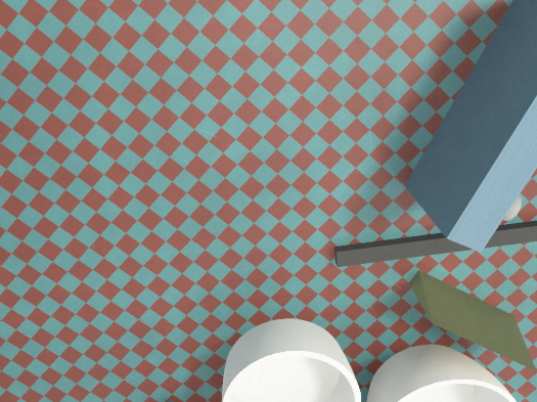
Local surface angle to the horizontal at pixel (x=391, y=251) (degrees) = 1
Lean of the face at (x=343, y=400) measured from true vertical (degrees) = 5
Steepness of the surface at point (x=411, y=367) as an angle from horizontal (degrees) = 78
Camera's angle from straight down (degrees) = 25
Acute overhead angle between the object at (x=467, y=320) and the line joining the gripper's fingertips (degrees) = 27
